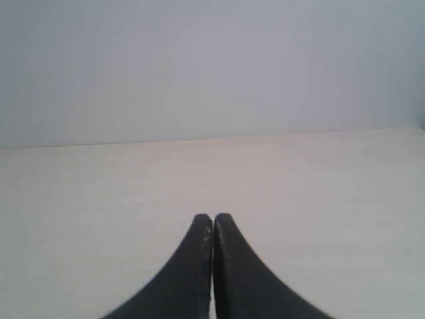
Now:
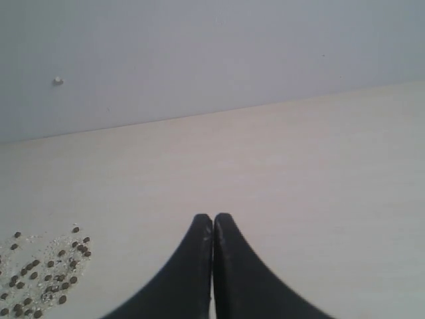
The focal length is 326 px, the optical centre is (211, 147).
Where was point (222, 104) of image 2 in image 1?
[158, 134]
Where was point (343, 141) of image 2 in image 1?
[267, 181]
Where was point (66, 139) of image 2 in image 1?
out of view
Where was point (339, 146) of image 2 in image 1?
[263, 186]
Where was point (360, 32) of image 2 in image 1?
[287, 85]
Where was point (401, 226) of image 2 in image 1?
[309, 266]
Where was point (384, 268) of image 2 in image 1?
hidden
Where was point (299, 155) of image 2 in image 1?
[227, 191]
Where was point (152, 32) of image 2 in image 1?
[93, 56]
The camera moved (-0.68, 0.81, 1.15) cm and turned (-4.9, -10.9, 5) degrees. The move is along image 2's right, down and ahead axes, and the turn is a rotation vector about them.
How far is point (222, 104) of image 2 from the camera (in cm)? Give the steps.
Match in image 1: (158, 134)
Lens distortion: small
With the camera's turn undone = (158, 134) rotated by (4.9, 10.9, -5) degrees = (218, 108)
Parallax in x = 218 − 222 = -4 px, too small to triangulate
Depth ≈ 69.4 cm
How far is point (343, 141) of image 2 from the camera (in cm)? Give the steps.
Match in image 1: (267, 181)
Lens distortion: small
With the camera's turn undone = (267, 181) rotated by (4.9, 10.9, -5) degrees = (335, 146)
Parallax in x = 335 − 343 = -8 px, too small to triangulate
Depth ≈ 50.7 cm
